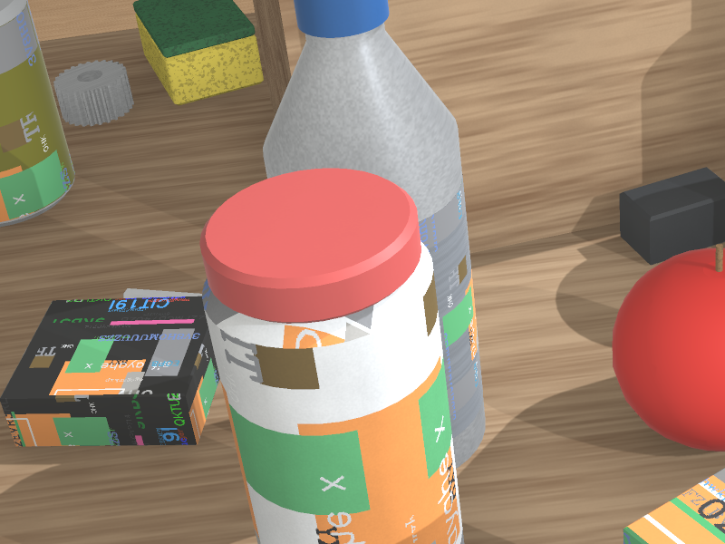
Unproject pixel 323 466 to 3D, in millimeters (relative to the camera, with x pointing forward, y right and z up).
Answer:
(394, -11, -56)

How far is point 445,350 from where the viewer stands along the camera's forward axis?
1.583 ft

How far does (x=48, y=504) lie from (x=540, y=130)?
10.42 inches

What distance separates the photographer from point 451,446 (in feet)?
1.402

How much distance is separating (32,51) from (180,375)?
0.229m

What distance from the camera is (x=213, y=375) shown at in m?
0.566

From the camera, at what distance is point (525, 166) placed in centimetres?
61.4

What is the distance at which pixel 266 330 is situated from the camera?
1.227ft

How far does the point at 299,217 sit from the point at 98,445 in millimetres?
201

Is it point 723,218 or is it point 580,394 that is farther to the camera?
point 723,218

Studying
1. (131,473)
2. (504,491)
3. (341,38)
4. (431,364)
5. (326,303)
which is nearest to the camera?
(326,303)

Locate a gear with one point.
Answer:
[93, 92]

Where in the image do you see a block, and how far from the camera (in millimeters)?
(674, 215), 596 millimeters

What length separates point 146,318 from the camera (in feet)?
1.884

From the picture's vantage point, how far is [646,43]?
593mm

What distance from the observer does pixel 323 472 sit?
395 millimetres

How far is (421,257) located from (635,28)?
0.788 ft

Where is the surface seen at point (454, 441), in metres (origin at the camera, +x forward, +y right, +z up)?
(0.506, 0.034, -0.063)

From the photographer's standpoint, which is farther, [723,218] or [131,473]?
[723,218]
